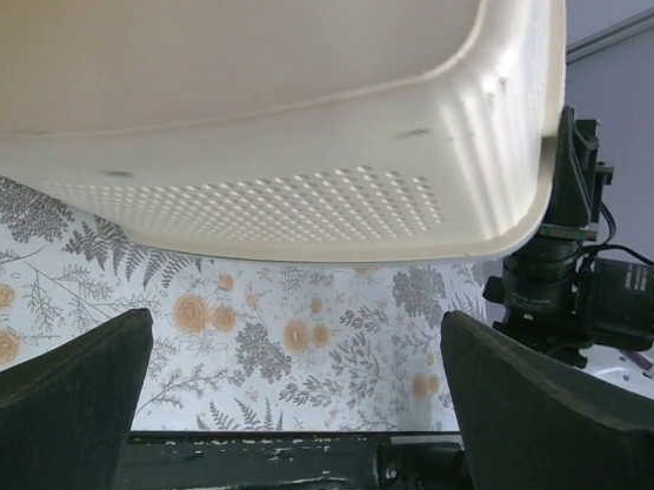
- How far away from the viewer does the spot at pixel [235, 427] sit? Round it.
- 52 cm.
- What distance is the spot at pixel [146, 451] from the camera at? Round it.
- 44 cm.
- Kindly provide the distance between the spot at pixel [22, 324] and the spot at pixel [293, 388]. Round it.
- 30 cm.
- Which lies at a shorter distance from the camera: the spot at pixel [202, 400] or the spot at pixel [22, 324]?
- The spot at pixel [22, 324].
